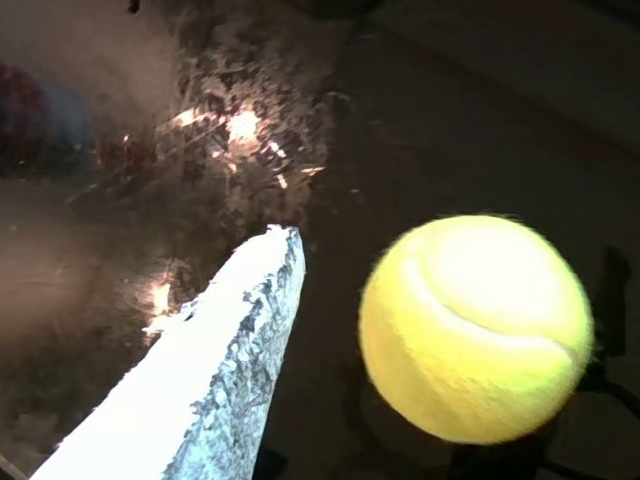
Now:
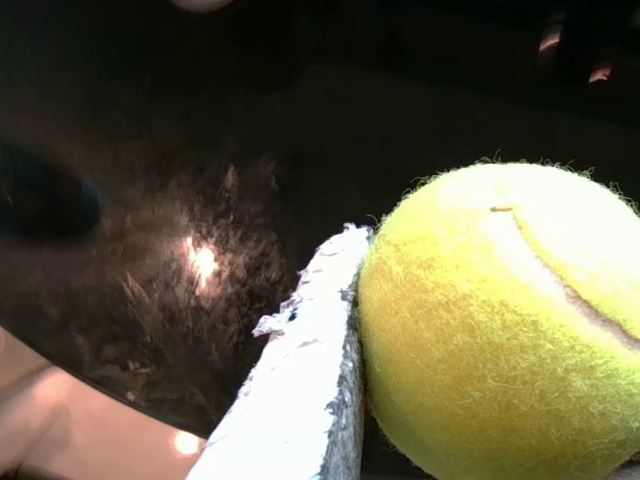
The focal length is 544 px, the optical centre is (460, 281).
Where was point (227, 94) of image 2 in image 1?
[252, 38]
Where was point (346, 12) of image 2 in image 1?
out of view
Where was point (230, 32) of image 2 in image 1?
out of view
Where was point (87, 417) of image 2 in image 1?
hidden
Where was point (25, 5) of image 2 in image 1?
out of view
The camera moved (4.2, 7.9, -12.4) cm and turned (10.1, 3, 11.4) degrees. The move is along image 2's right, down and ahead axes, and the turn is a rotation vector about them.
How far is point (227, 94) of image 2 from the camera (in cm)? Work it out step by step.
Match in image 1: (252, 38)
Lens distortion: small
Without the rotation = (252, 38) rotated by (-10.1, -3, -11.4) degrees = (197, 187)
Disparity in y = 187 - 94 = 93 px
Pixels from centre = 187 - 281 = -94 px
Depth = (focal length * move down - pixels from centre * move ahead) / disparity = (544 * 7.9 - (-94) * (-12.4)) / 93 = (4297.6 - 1165.6) / 93 = 3132 / 93 = 33.7 cm
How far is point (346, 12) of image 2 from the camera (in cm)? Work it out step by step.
Match in image 1: out of view, so can't triangulate
Depth ~ 34.3 cm
